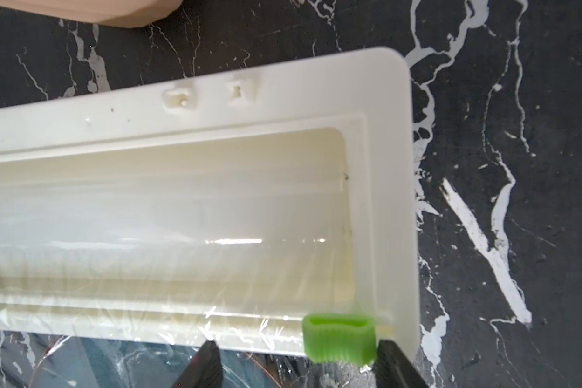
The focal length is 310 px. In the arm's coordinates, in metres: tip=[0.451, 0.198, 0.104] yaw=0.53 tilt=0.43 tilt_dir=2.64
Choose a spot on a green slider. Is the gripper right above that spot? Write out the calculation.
Green slider: pixel (338, 336)
Spot straight below the gripper: (302, 355)
Error right in the image ≈ 0.011 m
Error up in the image ≈ 0.007 m
Image right, in the arm's axes = (cos(yaw), sin(yaw)) = (cos(0.53), sin(0.53)) = (0.863, 0.506)
Image up, in the arm's axes = (-sin(yaw), cos(yaw)) = (-0.506, 0.863)
Move = error right * image right + error up * image up = 0.011 * (0.863, 0.506) + 0.007 * (-0.506, 0.863) = (0.006, 0.012) m
Target = tip + move = (0.451, 0.198) + (0.006, 0.012) = (0.457, 0.210) m
Length of the move = sqrt(0.006^2 + 0.012^2) = 0.013 m
Lined up (within 0.02 m)? 0.013 < 0.02, so yes
